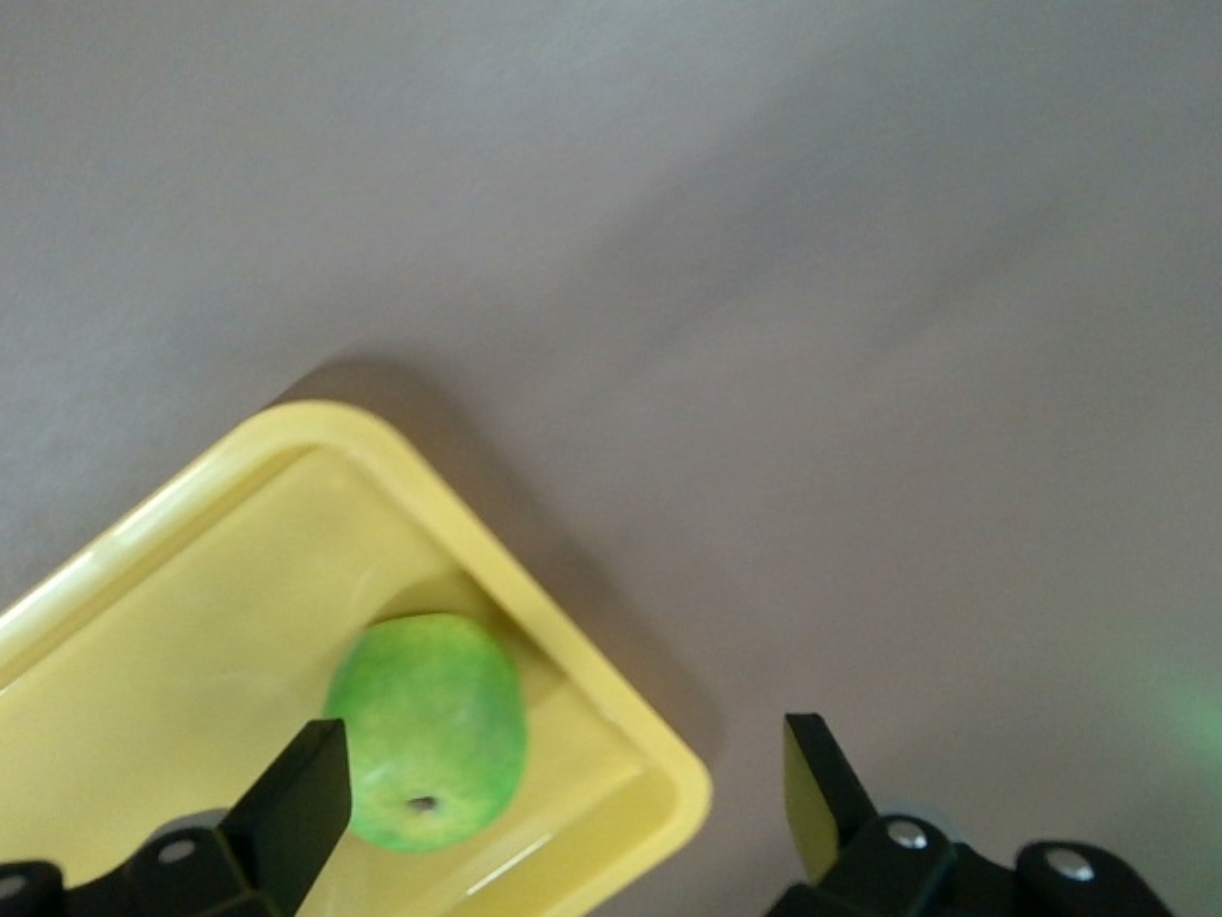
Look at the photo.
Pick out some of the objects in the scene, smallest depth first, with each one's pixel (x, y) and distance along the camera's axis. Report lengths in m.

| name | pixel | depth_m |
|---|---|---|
| green apple | [432, 709] | 0.250 |
| yellow plastic tray | [147, 682] | 0.288 |

